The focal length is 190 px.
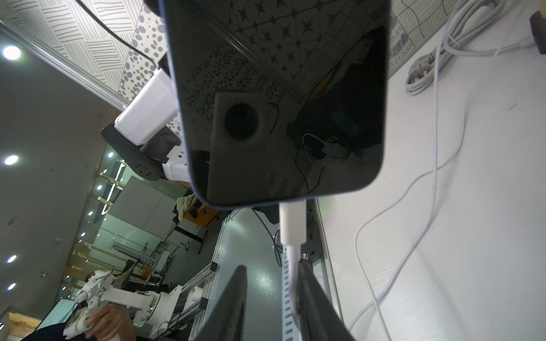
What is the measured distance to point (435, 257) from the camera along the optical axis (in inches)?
9.00

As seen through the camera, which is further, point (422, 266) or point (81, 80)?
point (81, 80)

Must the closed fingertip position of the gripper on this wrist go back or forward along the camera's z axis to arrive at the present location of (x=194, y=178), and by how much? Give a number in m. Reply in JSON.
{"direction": "back", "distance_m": 0.034}

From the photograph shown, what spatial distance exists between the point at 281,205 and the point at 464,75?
437mm

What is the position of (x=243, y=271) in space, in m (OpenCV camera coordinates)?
(-0.013, 0.046, 0.091)

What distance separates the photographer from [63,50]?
1.904 ft

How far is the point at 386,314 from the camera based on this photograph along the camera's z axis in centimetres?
24.0

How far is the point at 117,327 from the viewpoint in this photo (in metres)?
0.557

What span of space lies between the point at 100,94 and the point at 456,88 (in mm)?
922

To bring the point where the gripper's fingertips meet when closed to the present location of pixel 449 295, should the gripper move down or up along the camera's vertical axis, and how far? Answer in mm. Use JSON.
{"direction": "down", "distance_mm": 77}

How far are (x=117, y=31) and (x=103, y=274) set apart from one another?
70.2 centimetres

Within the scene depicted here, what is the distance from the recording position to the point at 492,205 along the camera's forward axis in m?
0.211

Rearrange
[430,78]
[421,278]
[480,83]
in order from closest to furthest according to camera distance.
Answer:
1. [421,278]
2. [480,83]
3. [430,78]

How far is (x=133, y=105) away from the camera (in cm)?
30.6

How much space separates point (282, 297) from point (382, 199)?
0.267 m

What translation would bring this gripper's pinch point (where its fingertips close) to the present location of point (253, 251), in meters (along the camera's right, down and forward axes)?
(-0.054, 0.193, 0.491)

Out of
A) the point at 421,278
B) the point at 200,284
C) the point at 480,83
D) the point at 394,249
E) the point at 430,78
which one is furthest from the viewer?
the point at 200,284

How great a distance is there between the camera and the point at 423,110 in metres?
0.352

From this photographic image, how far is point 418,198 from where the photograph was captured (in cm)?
28.0

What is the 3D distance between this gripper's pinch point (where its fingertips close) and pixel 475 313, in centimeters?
22.9

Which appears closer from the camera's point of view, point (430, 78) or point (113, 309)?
point (430, 78)

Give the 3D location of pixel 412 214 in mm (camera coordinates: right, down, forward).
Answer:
(205, 64, 276)

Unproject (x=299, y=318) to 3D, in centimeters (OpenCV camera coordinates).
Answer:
(1.3, 6.6, 8.9)

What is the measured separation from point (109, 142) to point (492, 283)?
1.789 feet

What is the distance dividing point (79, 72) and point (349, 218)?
868 mm

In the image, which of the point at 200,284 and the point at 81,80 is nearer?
the point at 81,80

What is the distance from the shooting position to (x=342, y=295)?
0.297 metres
